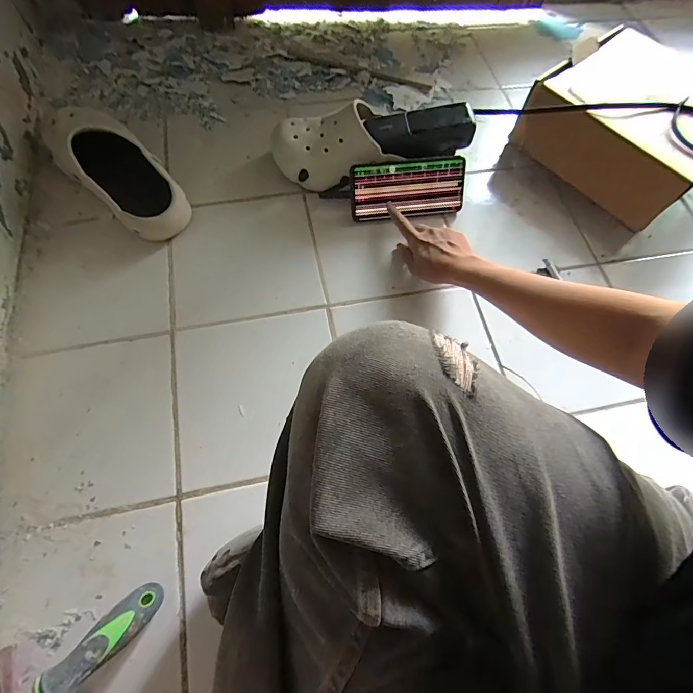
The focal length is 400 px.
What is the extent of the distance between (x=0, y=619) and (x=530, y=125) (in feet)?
2.853

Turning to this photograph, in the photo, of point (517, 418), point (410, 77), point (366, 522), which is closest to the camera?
point (366, 522)

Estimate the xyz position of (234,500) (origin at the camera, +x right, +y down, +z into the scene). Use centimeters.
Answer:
(-12.2, 16.8, 43.5)

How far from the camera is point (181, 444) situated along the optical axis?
0.457 metres

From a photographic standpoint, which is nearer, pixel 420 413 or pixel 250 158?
pixel 420 413

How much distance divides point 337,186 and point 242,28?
1.505 feet

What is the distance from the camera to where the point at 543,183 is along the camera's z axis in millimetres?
626

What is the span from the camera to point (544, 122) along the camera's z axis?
1.909 ft

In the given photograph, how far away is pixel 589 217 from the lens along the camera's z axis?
0.622m

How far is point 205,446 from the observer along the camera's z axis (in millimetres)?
456

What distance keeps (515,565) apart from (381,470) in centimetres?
10.6

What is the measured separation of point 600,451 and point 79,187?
0.727 meters

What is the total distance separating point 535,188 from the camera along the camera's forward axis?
2.057 ft

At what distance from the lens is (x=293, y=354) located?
1.647 ft

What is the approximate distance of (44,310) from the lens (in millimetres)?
516

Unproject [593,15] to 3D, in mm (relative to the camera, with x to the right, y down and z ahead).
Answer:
(567, -760, 914)

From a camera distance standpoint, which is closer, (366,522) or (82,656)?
(366,522)

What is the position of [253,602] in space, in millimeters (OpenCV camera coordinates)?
(-67, 184, 287)

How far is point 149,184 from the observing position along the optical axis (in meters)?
0.541

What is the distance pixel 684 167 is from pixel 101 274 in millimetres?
803

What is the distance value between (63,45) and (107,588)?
840 millimetres

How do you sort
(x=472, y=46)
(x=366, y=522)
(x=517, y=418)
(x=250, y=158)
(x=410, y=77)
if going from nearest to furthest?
(x=366, y=522) < (x=517, y=418) < (x=250, y=158) < (x=410, y=77) < (x=472, y=46)

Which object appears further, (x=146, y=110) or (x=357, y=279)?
(x=146, y=110)
